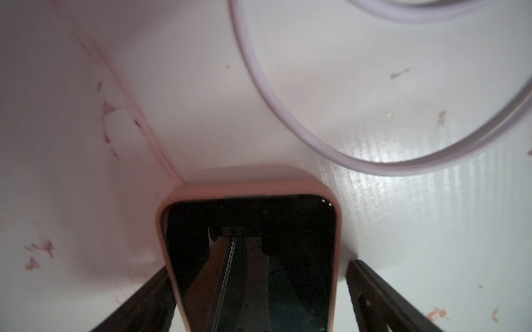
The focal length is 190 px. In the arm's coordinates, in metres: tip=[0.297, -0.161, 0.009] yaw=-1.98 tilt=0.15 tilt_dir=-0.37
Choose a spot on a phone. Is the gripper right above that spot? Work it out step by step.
Phone: at (250, 238)
Going straight down, the gripper lands at: (264, 270)
Gap right in the picture ≈ -0.006 m
Gap up in the picture ≈ 0.027 m
Picture right, in the arm's axes = (cos(yaw), sin(yaw)) = (cos(-1.98), sin(-1.98)) = (-0.398, -0.917)
Picture up, in the arm's axes = (-sin(yaw), cos(yaw)) = (0.917, -0.398)
Move = gap right × picture right + gap up × picture up = -0.006 × (-0.398, -0.917) + 0.027 × (0.917, -0.398) = (0.027, -0.005) m
Goal = tip + move = (0.297, -0.161) + (0.027, -0.005) = (0.324, -0.166) m
Length of the move = √(0.027² + (-0.005)²) = 0.027 m
Lined up (within 0.02 m)? 0.027 ≥ 0.02, so no
